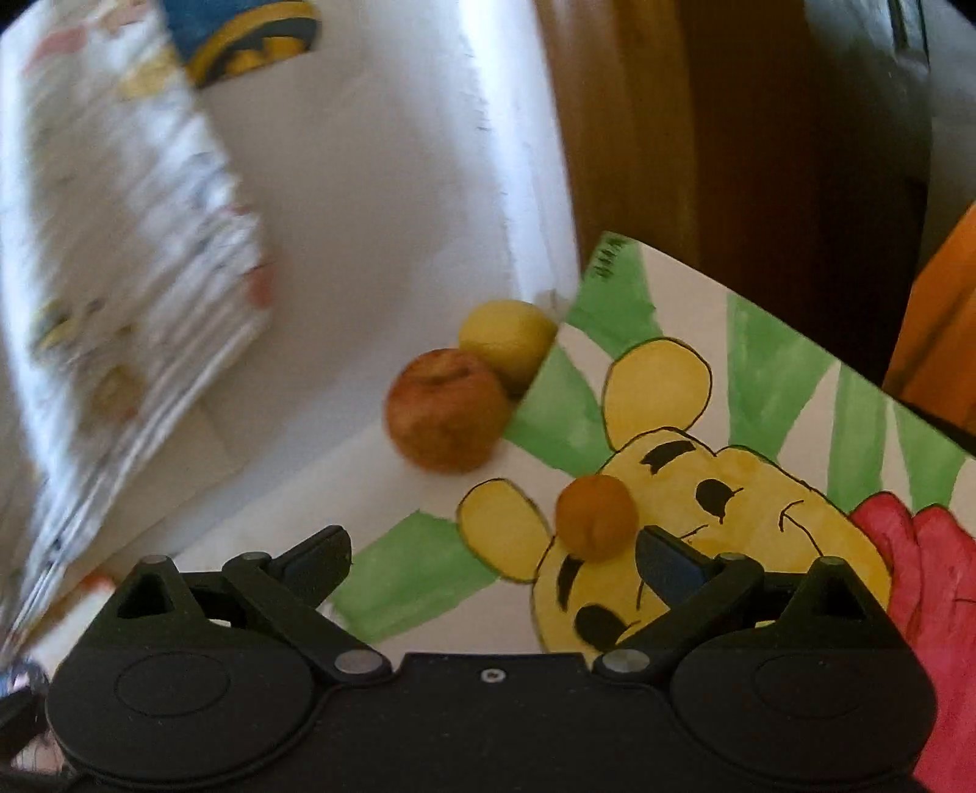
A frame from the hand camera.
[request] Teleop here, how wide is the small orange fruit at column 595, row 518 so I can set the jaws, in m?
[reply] roughly 0.038 m
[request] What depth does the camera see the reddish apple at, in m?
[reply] roughly 0.228 m
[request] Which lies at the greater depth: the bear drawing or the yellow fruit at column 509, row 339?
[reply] the yellow fruit
